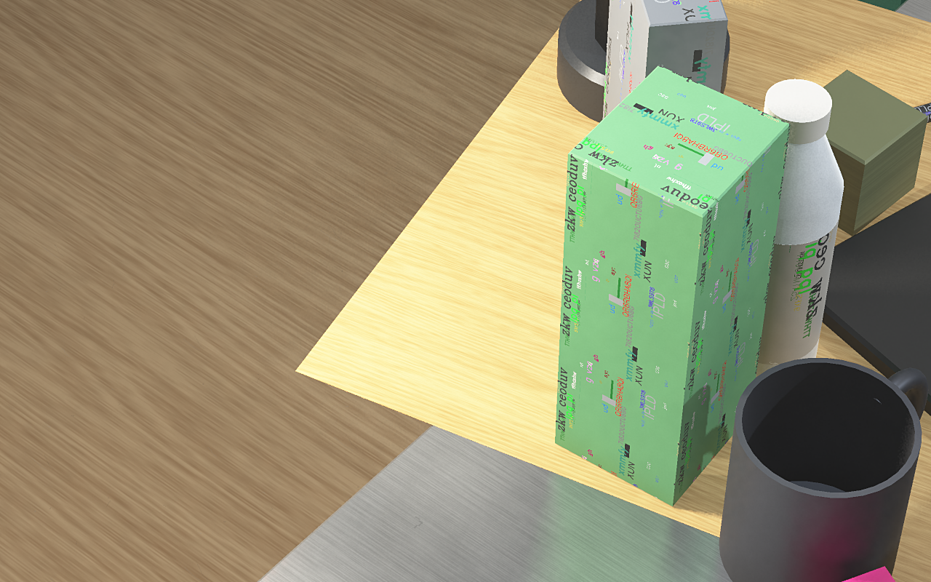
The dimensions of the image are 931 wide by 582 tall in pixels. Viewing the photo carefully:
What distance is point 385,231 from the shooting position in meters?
2.383

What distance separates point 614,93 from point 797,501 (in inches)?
10.61

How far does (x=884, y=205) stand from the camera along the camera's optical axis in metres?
1.209

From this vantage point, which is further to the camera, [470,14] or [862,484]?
[470,14]

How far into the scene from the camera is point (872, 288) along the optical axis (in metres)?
1.158

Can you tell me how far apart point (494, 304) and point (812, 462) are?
191 millimetres

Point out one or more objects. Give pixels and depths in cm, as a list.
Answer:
- mug (825,451): 106.2 cm

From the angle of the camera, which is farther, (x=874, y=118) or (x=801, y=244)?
(x=874, y=118)

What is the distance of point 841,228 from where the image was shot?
120.3 centimetres

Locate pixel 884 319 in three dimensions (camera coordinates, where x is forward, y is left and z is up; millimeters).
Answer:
(1142, -210, -14)

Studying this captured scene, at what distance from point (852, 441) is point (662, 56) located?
19.8 centimetres

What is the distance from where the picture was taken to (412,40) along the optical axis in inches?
102.47

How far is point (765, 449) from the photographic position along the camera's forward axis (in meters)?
1.055

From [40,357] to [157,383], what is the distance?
0.408 ft

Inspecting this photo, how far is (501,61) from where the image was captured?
2.577 meters

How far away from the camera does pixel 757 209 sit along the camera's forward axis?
3.250ft

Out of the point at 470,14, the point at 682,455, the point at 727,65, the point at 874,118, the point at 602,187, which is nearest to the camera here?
the point at 602,187

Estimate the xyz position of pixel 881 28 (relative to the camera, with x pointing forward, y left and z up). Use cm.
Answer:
(132.3, -24.1, 15.2)
